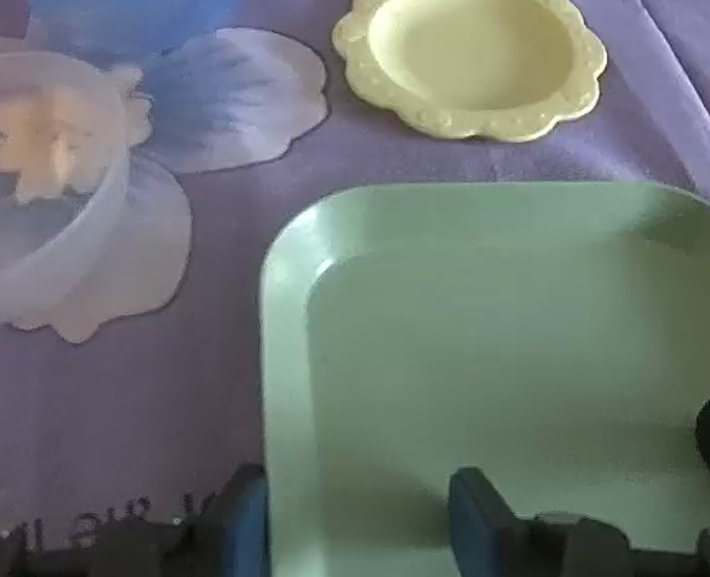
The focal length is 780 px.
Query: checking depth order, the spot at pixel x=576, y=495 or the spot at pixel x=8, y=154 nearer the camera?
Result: the spot at pixel x=576, y=495
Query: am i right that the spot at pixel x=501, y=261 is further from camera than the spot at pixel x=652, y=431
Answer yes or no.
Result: yes
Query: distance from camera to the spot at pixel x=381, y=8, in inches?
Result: ~11.0 inches
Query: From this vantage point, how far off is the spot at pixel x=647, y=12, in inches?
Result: ~11.5 inches
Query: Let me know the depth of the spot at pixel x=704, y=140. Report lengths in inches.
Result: ~10.0 inches
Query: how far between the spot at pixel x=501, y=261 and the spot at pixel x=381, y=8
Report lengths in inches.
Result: ~5.0 inches
